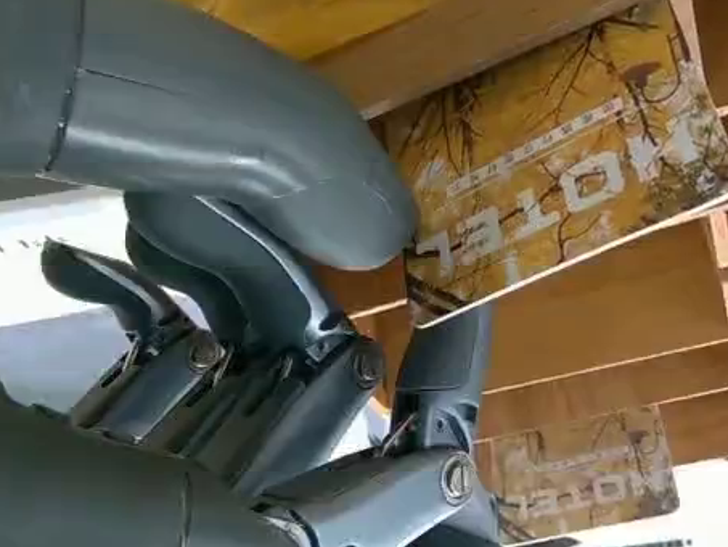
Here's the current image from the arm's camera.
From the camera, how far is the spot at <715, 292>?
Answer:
approximately 0.190 metres
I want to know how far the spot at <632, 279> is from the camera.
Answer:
approximately 0.204 metres
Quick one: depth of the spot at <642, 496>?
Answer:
approximately 0.198 metres
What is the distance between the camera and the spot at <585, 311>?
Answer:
approximately 0.206 metres
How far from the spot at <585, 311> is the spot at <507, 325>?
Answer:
approximately 0.025 metres
